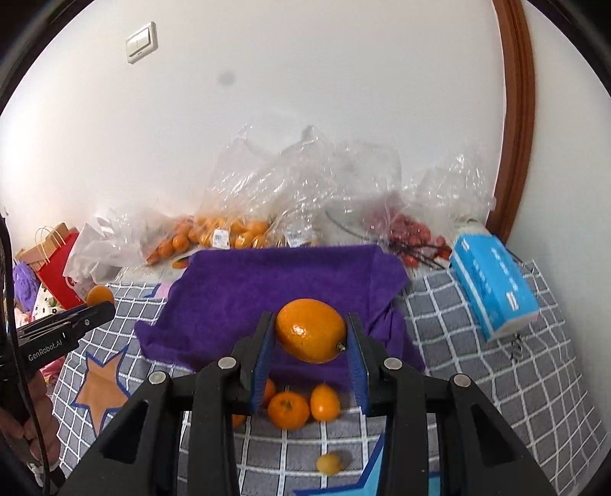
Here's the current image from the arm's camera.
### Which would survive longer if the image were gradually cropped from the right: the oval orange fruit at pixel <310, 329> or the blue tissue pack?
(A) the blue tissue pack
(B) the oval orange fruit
(B) the oval orange fruit

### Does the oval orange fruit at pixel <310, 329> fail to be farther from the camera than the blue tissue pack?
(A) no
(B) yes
(B) yes

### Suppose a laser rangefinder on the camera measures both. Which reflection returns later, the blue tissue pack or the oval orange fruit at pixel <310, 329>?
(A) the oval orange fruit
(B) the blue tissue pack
(B) the blue tissue pack

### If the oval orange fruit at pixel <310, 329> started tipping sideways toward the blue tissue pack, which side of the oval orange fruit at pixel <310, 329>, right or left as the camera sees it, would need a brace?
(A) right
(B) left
(A) right

